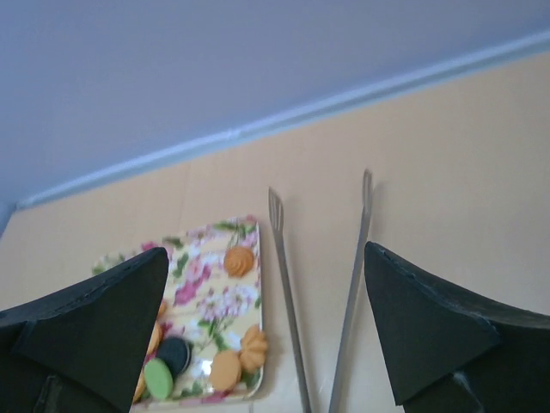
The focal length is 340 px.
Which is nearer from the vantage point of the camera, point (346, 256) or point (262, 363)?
point (262, 363)

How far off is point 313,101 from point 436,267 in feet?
0.999

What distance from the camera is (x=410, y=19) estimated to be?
40.2 cm

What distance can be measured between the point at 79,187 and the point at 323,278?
59.7 cm

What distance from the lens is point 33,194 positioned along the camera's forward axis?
785 mm

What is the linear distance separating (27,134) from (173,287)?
42.3 cm

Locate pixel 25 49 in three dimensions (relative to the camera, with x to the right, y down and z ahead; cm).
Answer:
(-34.5, -22.0, 46.2)

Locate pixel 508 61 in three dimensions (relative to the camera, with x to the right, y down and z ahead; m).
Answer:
(0.292, -0.186, 0.423)

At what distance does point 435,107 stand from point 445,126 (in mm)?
36

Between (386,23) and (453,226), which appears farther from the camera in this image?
(386,23)

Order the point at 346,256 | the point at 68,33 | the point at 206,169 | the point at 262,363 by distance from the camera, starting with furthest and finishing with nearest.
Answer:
the point at 206,169 → the point at 68,33 → the point at 346,256 → the point at 262,363

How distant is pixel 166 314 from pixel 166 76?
1.095 ft

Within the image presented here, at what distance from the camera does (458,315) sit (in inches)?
2.84

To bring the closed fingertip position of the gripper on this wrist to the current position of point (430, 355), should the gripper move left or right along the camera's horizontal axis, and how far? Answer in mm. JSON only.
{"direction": "right", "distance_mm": 44}

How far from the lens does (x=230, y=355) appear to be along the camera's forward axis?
35.9 cm

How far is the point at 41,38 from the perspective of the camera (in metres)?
0.446

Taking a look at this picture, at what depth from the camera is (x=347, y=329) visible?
1.110 ft

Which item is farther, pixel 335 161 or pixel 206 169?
pixel 206 169

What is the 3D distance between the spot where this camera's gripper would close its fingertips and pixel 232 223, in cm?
31.7

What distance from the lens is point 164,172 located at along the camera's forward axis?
0.608 metres

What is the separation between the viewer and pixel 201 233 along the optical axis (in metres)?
0.479

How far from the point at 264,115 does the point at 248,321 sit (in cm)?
32.0

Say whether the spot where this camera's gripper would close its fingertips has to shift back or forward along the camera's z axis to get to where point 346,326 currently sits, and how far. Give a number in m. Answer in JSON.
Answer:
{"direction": "forward", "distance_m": 0.192}

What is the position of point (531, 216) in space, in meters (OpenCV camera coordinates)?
(0.243, 0.007, 0.320)

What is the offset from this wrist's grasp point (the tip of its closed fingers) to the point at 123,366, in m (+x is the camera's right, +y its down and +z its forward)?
(-0.043, 0.030, -0.043)

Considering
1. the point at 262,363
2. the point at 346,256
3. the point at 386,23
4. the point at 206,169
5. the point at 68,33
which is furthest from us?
the point at 206,169

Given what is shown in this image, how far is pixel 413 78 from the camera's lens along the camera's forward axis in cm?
46.6
